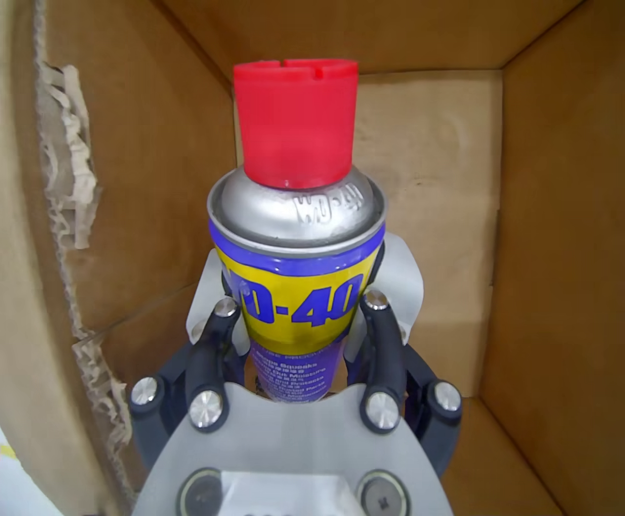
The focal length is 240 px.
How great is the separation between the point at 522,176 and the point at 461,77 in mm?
89

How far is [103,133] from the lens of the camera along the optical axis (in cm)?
7.8

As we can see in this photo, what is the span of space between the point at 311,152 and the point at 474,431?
253mm

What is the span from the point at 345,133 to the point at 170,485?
92mm

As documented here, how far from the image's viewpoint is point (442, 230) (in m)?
0.191

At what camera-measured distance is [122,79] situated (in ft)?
0.278

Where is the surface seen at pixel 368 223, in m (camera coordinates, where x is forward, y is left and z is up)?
(0.075, -0.021, 0.009)

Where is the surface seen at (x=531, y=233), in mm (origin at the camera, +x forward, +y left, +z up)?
(150, -159, 12)

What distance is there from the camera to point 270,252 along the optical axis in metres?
0.066

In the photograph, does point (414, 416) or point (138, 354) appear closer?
point (414, 416)

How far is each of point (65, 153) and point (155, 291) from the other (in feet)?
0.198

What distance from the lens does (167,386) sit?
70 mm

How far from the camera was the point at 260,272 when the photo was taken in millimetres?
72

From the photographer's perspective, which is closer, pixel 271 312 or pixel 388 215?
pixel 271 312

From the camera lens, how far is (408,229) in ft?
0.635

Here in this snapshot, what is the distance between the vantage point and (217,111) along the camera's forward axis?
0.164 meters

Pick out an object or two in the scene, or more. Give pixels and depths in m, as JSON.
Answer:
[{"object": "spray can", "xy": [294, 235], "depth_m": 0.066}]

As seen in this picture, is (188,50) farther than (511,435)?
No
